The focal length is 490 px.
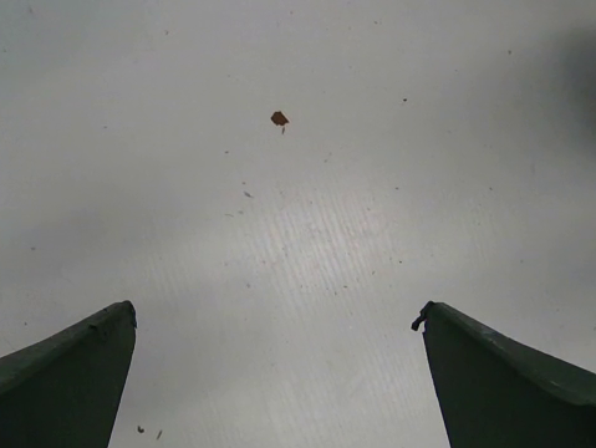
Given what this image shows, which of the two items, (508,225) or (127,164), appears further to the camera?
(508,225)

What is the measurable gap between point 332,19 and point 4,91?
0.757 feet

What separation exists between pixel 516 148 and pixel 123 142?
0.30 meters

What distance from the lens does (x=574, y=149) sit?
0.40m

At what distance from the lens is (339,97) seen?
0.36 meters

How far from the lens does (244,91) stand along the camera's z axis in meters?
0.35

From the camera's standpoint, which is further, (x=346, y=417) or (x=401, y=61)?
(x=401, y=61)

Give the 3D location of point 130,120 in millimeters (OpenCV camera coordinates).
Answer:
(-113, -70, 330)

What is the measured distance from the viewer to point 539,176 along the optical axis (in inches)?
15.59

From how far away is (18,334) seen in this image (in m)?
0.31

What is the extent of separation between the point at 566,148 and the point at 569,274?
0.10m

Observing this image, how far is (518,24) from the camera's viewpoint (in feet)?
1.31

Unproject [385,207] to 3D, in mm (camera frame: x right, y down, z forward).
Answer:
(64, -12, 366)

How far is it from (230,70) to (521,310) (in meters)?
0.29

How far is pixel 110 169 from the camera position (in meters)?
0.33

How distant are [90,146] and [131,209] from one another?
50 millimetres

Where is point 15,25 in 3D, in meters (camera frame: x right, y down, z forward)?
(-0.184, -0.129, 0.318)

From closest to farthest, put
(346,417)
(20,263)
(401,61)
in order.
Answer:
(20,263) → (346,417) → (401,61)

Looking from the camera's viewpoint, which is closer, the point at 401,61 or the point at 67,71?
the point at 67,71

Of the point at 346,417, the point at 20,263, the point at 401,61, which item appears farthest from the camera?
the point at 401,61

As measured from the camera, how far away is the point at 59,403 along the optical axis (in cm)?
9.6

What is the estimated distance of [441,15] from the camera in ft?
1.27

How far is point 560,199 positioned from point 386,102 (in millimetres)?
164
